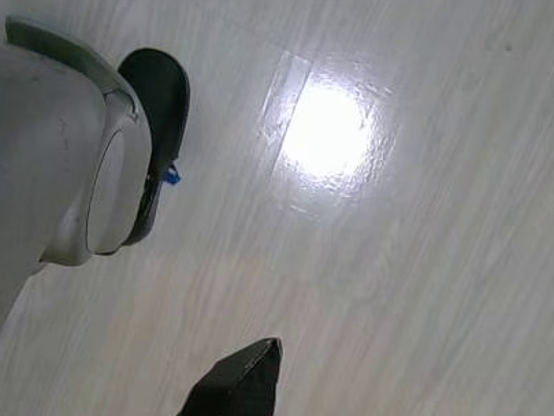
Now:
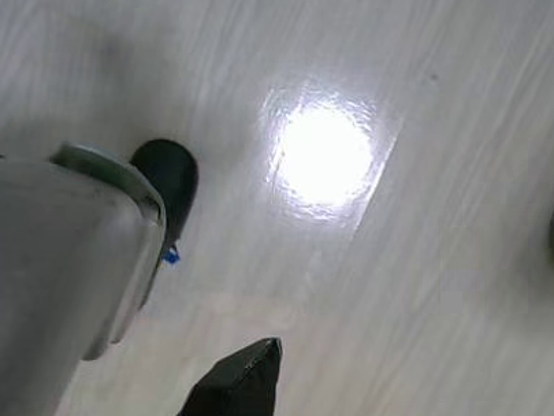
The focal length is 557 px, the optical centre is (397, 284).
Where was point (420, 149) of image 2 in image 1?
[494, 119]
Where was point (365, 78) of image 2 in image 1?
[445, 50]
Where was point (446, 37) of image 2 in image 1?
[521, 9]
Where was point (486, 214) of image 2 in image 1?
[552, 181]
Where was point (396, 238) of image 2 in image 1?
[469, 206]
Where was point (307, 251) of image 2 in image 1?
[386, 219]
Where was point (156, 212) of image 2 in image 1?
moved
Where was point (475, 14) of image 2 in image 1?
out of view
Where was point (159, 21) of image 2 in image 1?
out of view
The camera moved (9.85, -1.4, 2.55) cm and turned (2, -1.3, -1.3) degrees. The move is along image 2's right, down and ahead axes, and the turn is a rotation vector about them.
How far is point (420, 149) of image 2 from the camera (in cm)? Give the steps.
Match in image 1: (494, 119)
Lens distortion: small
Without the rotation = (494, 119) rotated by (-2, 1.3, 1.3) degrees = (510, 142)
Parallax in x = 510 - 420 = 90 px
Pixels from centre = 510 - 397 = 113 px
Depth = (focal length * move right - pixels from centre * move ahead) / parallax = (557 * 9.85 - 113 * 2.55) / 90 = (5486.45 - 288.15) / 90 = 5198.3 / 90 = 57.8 cm
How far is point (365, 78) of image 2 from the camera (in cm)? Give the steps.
Match in image 1: (445, 50)
Lens distortion: small
Without the rotation = (445, 50) rotated by (-2, 1.3, 1.3) degrees = (462, 73)
Parallax in x = 462 - 365 = 97 px
Pixels from centre = 462 - 397 = 65 px
Depth = (focal length * move right - pixels from centre * move ahead) / parallax = (557 * 9.85 - 65 * 2.55) / 97 = (5486.45 - 165.75) / 97 = 5320.7 / 97 = 54.9 cm
